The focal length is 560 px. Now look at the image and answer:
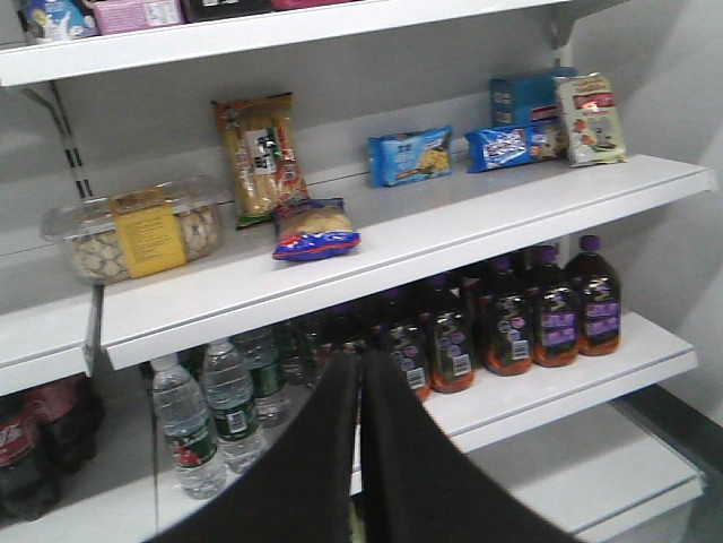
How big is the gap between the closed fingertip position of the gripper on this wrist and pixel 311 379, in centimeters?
84.8

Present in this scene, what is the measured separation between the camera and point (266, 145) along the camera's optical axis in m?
0.900

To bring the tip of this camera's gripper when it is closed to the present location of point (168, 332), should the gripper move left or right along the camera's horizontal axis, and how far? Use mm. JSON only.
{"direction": "left", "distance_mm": 217}

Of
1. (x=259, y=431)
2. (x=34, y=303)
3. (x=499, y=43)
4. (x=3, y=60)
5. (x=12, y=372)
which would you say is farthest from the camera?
(x=499, y=43)

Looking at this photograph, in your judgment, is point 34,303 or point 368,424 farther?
point 34,303

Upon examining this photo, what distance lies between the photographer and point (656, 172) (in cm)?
86.5

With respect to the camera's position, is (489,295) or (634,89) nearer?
(489,295)

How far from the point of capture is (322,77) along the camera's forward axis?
3.162 ft

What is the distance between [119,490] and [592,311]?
781 millimetres

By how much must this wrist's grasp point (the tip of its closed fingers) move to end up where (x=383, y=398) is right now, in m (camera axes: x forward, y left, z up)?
(-0.026, -0.003, 0.006)

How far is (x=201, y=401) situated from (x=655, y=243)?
91.3 cm

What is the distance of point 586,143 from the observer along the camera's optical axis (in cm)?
95.6

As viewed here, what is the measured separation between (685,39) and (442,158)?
1.481 ft

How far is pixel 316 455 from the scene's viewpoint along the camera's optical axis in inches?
3.05

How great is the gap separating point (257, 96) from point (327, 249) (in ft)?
1.158

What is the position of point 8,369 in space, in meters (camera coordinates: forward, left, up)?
(0.597, 0.376, -0.122)

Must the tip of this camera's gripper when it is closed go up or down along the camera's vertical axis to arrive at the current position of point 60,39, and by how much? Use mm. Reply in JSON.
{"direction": "up", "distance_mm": 263}

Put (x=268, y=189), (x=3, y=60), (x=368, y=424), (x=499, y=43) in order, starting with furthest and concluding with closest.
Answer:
1. (x=499, y=43)
2. (x=268, y=189)
3. (x=3, y=60)
4. (x=368, y=424)

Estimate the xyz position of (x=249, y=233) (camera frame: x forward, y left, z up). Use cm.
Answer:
(87.3, 17.8, 3.2)

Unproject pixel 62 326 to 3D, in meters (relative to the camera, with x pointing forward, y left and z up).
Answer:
(0.662, 0.354, -0.085)

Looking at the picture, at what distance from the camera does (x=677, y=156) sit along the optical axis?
1.019 m

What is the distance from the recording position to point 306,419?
0.088m

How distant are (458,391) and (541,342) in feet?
0.535

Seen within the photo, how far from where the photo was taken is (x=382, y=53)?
991mm

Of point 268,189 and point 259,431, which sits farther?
point 268,189

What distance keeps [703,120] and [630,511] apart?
0.687 m

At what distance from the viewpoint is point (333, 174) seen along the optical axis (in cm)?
102.9
